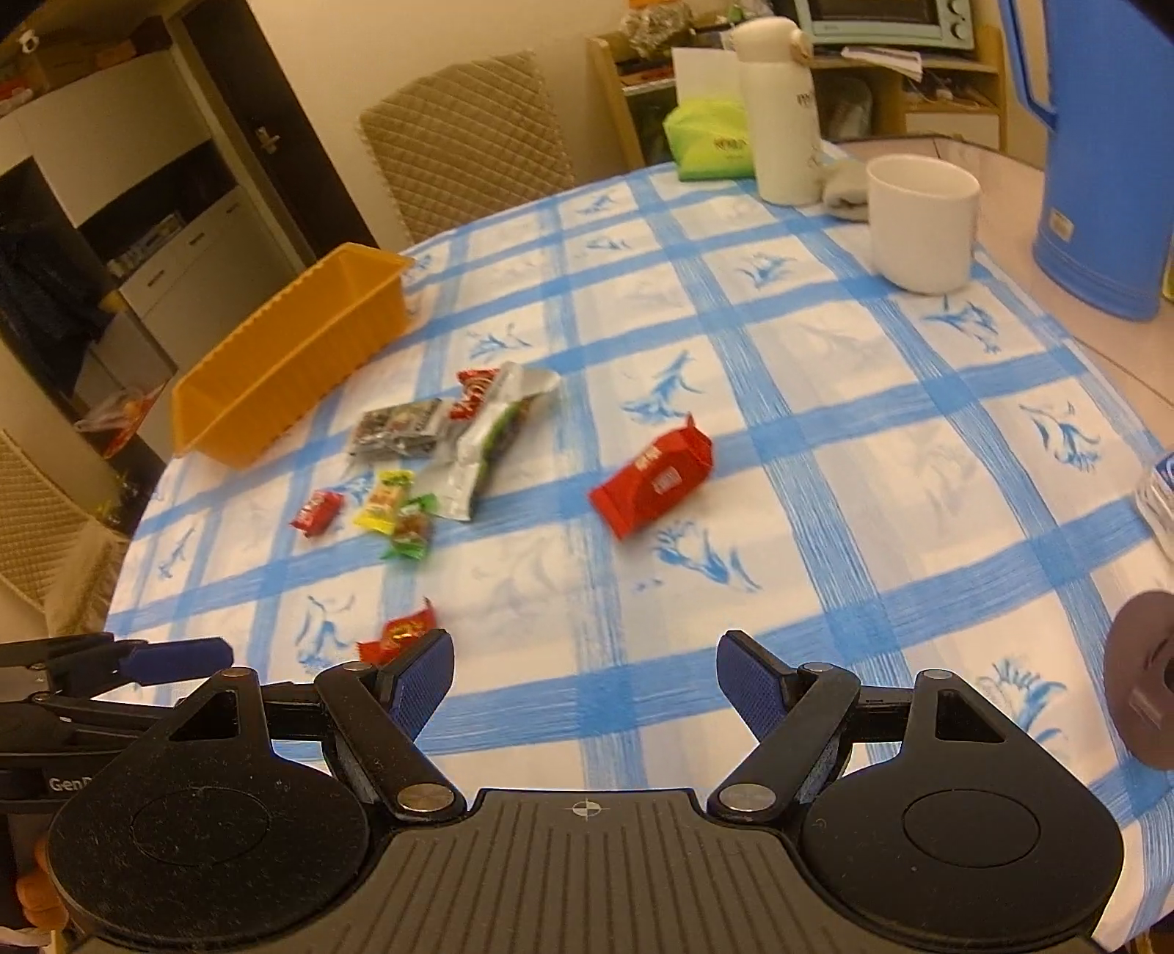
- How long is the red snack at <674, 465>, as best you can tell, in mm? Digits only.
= 65
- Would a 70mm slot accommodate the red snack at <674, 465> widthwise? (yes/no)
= Yes
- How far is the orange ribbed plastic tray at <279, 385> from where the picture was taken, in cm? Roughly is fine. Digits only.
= 42
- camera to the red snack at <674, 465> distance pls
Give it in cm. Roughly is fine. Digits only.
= 26
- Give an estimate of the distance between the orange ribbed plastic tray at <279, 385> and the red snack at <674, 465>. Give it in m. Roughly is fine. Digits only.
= 0.36
